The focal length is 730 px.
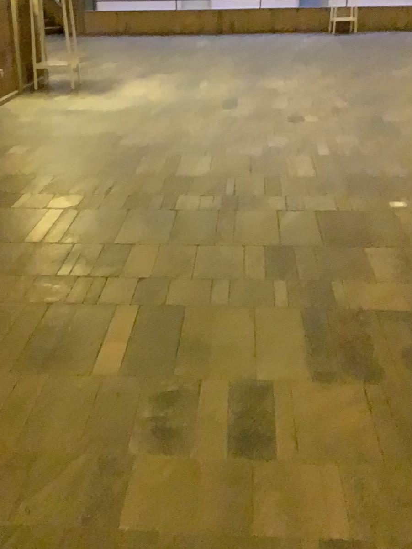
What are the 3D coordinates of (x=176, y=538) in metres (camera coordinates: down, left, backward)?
(0.69, 0.08, -1.92)

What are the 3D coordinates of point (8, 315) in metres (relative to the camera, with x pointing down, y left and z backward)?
(0.18, 0.84, -3.11)

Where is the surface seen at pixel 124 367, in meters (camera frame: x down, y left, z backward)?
(0.35, 0.30, -2.73)

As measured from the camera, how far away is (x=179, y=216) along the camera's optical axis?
4283 millimetres

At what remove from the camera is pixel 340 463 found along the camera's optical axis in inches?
87.3

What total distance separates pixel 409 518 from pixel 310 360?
2.79 ft

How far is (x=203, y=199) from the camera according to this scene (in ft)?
15.0

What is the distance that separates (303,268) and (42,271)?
127 cm

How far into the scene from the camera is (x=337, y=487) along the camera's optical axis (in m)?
2.12

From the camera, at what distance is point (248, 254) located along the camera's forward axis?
12.2 feet

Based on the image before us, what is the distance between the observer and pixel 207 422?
2.41 metres

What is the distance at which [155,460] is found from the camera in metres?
2.23

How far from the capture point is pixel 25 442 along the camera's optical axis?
231 centimetres

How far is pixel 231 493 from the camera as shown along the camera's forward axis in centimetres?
209
